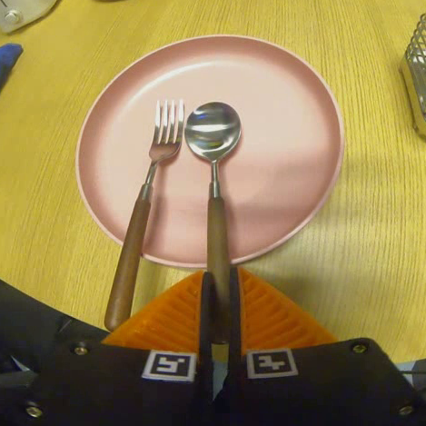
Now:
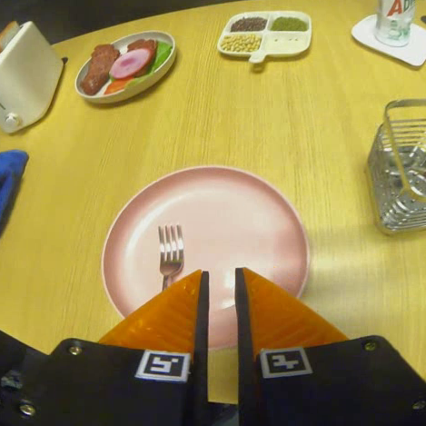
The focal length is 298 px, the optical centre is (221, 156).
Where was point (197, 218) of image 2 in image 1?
[205, 91]
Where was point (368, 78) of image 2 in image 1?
out of view
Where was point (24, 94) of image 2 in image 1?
out of view
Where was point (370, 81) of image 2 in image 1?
[401, 0]
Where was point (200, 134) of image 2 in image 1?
[215, 20]
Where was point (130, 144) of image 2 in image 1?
[135, 30]
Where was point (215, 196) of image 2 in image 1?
[228, 73]
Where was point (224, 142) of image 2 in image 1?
[243, 27]
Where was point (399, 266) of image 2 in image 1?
out of view
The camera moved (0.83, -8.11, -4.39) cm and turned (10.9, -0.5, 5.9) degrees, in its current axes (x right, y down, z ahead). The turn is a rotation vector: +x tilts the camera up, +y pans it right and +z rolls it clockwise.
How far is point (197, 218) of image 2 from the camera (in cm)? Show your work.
Match in image 1: (205, 91)
Lens distortion: too large to triangulate
Depth by eye ≈ 29.2 cm
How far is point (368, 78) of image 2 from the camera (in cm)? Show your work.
Match in image 1: out of view, so can't triangulate
Depth by eye ≈ 37.2 cm
